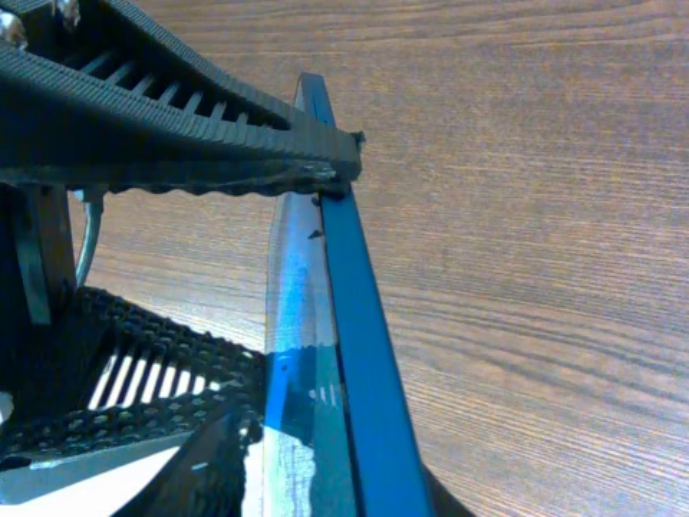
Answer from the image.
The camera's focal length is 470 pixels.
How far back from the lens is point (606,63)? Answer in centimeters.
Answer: 22.5
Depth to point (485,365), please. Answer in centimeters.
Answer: 24.7
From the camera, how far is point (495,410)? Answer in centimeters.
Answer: 24.6
